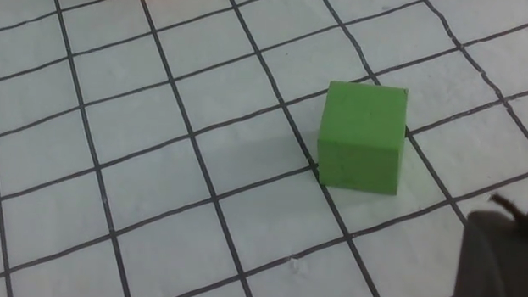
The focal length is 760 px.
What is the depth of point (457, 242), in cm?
32.6
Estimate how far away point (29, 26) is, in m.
0.446
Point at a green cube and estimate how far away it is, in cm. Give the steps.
Location: (362, 136)
Opposite edges: (354, 189), (369, 84)
Apparent size = sqrt((369 - 354)**2 + (189 - 84)**2) = 106 px
True size ~ 4.8 cm
Depth = focal length * true size / apparent size = 760 * 4.8 / 106 = 34.4 cm
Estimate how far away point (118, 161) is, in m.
0.372
